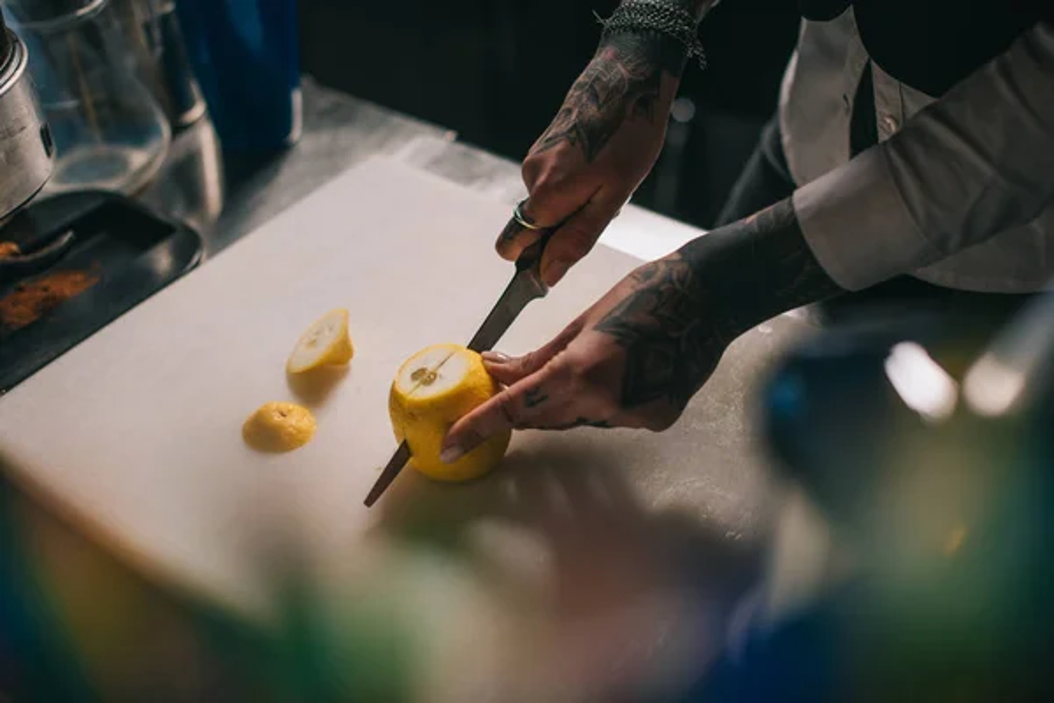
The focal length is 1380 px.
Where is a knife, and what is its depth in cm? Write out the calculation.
Location: (485, 336)
Endpoints: (369, 505), (552, 231)
Span in pixels = √((552 − 369)² + (505 − 231)²) = 329 px
Physical span ≈ 17.0 cm
Depth = focal length × physical span ÷ span in pixels = 1380 × 17.0 ÷ 329 = 71.3 cm
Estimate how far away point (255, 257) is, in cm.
81.9
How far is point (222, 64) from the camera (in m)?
0.89
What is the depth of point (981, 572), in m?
0.66
